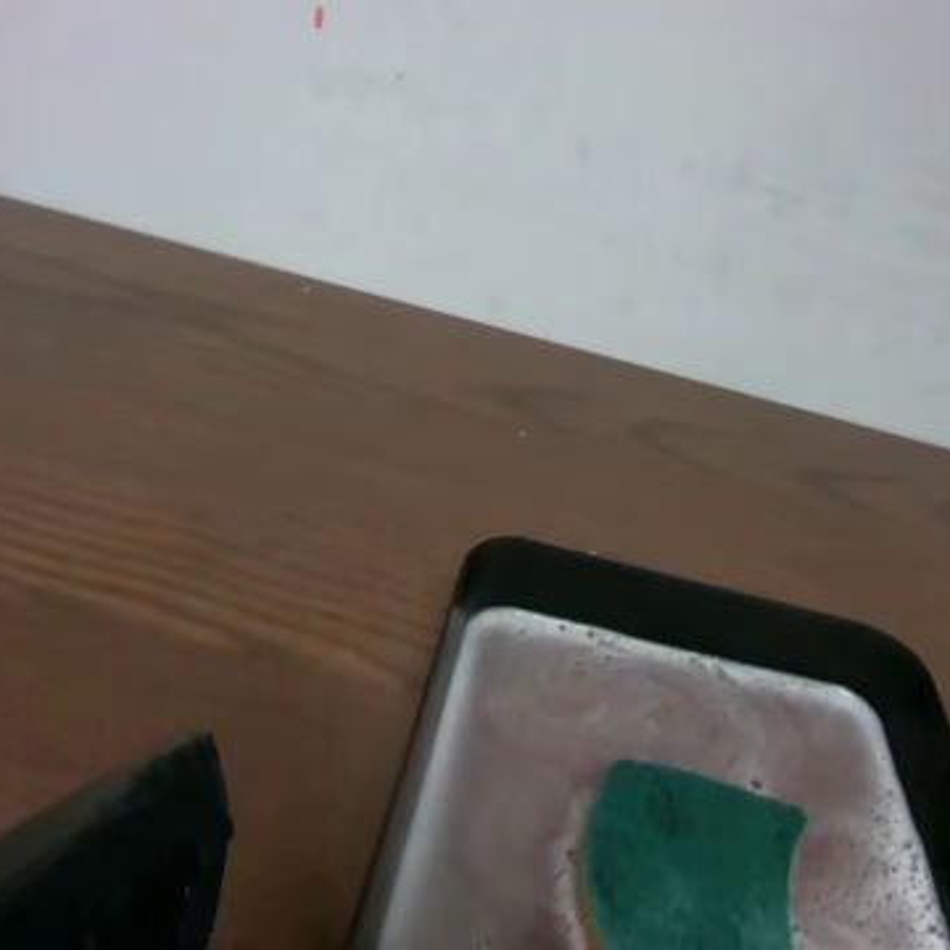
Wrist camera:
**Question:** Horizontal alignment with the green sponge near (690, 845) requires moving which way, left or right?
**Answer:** right

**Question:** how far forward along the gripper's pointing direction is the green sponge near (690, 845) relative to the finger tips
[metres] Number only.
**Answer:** 0.103

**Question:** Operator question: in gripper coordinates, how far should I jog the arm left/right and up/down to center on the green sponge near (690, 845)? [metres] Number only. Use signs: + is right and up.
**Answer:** (0.031, -0.131)

